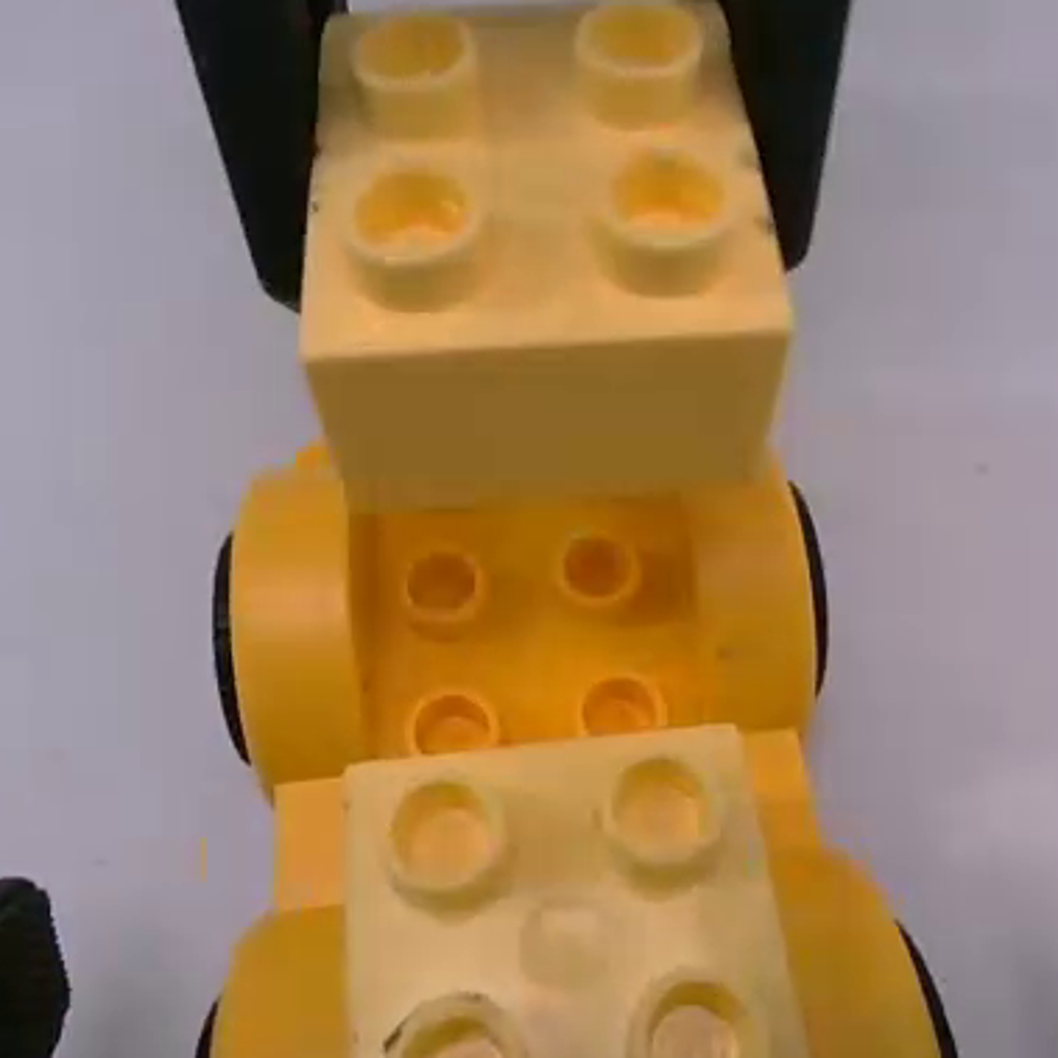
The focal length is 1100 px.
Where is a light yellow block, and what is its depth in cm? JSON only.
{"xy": [548, 314], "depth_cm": 6.9}
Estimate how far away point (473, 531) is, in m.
0.116
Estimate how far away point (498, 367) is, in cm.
7.0
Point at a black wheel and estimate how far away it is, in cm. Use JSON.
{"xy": [933, 1000], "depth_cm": 8.9}
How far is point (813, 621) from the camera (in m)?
0.107
